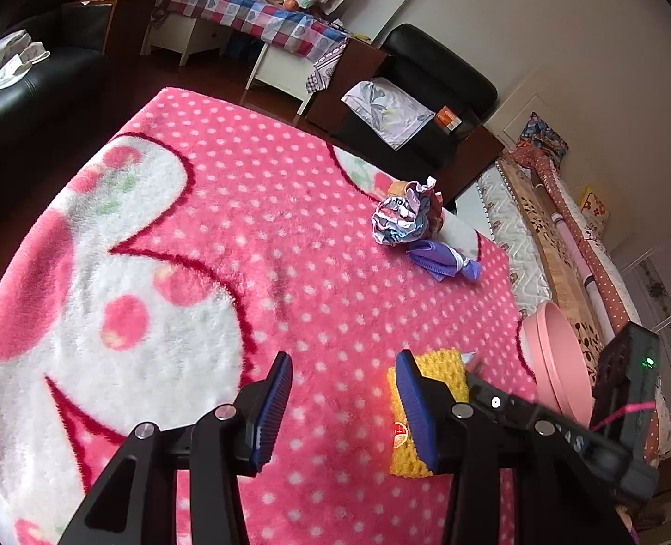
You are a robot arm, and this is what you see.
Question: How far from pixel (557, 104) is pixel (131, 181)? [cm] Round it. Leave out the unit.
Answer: 224

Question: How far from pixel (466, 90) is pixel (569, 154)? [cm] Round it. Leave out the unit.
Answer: 89

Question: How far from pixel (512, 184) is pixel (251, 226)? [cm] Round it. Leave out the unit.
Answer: 119

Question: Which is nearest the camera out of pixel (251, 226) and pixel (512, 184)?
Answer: pixel (251, 226)

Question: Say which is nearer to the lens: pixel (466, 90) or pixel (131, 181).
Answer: pixel (131, 181)

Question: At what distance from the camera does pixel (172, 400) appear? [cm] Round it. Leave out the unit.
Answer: 12

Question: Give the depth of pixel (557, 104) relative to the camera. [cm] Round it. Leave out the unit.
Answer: 122

